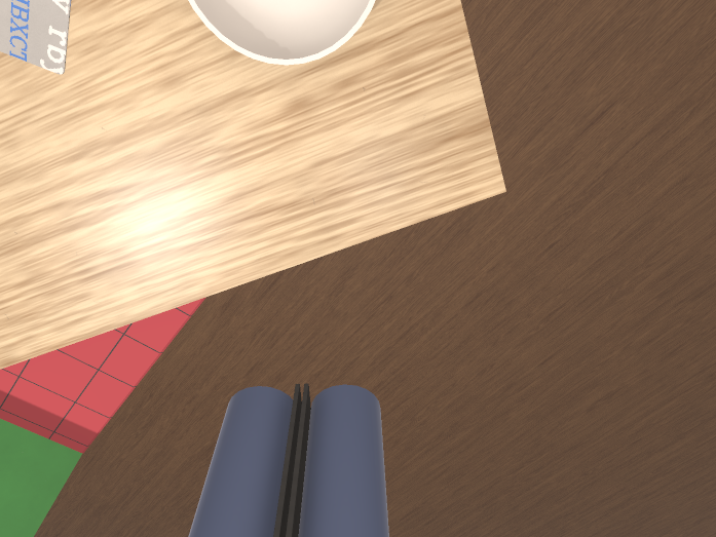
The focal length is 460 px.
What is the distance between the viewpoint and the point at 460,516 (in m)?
2.087

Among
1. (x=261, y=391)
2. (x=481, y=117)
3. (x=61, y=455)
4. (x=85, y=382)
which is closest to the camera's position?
(x=261, y=391)

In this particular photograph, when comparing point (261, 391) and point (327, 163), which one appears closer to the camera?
point (261, 391)

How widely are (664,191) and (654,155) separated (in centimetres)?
11.9

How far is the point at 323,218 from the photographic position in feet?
1.145

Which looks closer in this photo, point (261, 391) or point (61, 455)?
point (261, 391)

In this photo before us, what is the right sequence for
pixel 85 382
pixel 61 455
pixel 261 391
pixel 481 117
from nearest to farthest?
1. pixel 261 391
2. pixel 481 117
3. pixel 85 382
4. pixel 61 455

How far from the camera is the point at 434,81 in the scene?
0.987 feet

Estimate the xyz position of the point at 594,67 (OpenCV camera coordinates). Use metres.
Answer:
(0.581, -0.496, 1.138)

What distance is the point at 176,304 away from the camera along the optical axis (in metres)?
0.387

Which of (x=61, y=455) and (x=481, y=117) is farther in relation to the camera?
(x=61, y=455)

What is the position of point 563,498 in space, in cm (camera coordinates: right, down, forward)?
(89.7, 100.5, 202.7)

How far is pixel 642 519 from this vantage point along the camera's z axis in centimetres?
211.2

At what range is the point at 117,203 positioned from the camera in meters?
0.341

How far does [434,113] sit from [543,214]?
3.727 ft

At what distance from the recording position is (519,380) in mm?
1667

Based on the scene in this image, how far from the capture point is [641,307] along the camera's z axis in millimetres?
1510

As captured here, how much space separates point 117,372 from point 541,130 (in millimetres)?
1153

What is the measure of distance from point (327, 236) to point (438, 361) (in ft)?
4.408

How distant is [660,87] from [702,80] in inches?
4.00

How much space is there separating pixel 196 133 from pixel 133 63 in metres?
0.055

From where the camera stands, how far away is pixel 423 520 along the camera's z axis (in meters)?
2.096

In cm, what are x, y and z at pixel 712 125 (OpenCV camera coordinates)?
(92.9, -37.5, 121.4)
